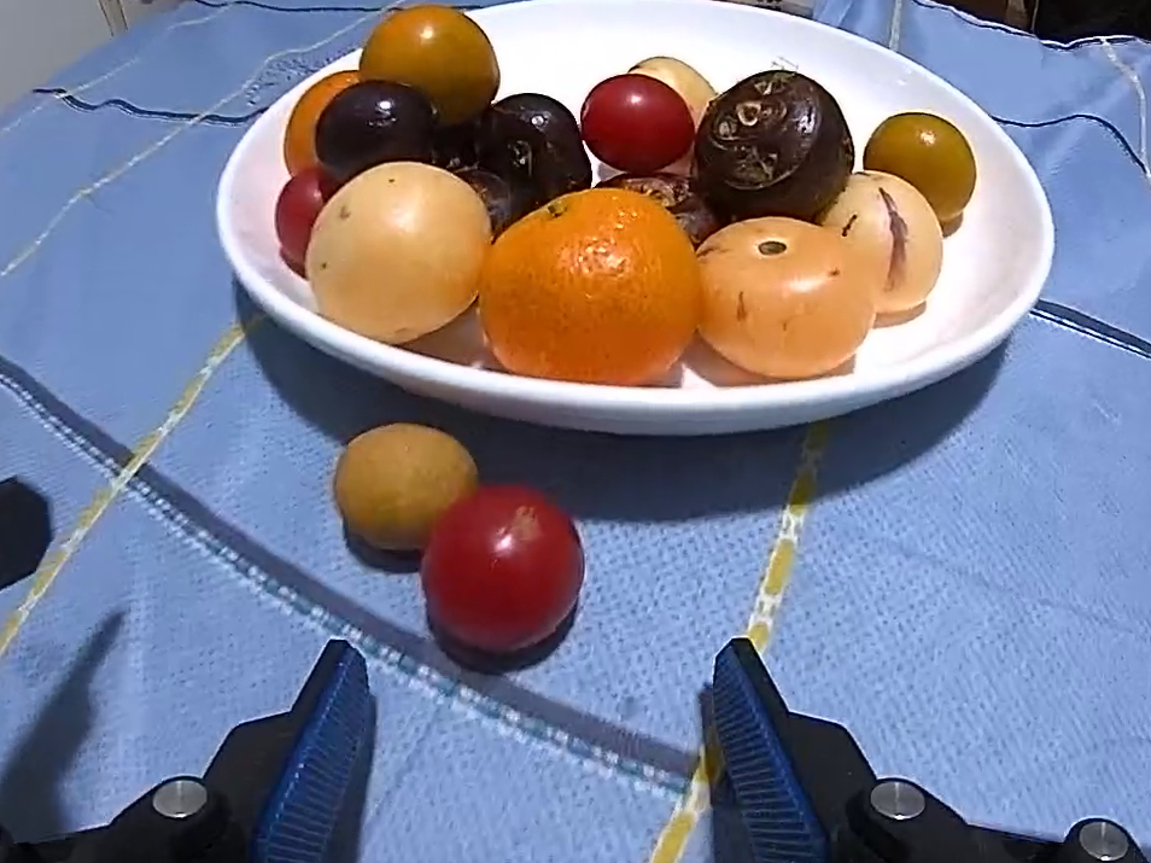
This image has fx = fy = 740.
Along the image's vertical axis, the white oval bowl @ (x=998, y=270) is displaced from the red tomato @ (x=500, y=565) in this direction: up.
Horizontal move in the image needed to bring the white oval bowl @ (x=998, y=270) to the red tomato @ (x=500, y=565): left.
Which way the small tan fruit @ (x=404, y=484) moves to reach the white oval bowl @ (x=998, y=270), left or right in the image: right.
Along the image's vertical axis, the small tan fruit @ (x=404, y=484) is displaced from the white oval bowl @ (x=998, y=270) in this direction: down.
